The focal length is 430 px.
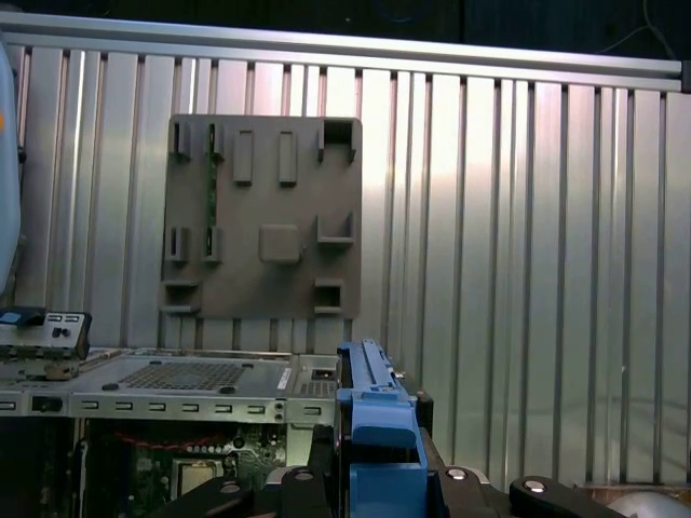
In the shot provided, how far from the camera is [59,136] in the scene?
1.476ft

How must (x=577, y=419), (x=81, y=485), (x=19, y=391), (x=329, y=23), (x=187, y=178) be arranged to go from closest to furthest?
(x=19, y=391) → (x=81, y=485) → (x=187, y=178) → (x=577, y=419) → (x=329, y=23)

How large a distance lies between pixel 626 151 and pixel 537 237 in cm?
15.0

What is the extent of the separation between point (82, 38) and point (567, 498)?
0.574 m

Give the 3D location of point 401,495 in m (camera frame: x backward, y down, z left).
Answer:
(-0.113, 0.062, -0.015)

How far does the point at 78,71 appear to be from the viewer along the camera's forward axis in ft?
1.487

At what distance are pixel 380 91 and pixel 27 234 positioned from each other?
1.342 ft

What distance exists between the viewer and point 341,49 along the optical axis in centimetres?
47.3

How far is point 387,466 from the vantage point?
0.376 feet

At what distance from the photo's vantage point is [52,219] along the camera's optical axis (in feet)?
1.467

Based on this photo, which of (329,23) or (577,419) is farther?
(329,23)

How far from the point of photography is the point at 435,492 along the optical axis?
10.8cm

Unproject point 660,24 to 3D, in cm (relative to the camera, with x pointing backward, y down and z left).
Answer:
(-136.9, -77.7, -101.7)

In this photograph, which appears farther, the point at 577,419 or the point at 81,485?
the point at 577,419

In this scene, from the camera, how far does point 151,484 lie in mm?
429

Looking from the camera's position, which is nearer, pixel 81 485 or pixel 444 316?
pixel 81 485

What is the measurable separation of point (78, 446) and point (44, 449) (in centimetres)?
9.4

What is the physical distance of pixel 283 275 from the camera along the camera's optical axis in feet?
1.486

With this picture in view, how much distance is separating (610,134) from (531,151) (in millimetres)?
98

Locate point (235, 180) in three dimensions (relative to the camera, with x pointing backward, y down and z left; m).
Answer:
(-0.442, -0.087, 0.114)

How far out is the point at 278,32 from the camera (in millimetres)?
468

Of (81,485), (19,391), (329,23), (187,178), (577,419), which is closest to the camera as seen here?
(19,391)
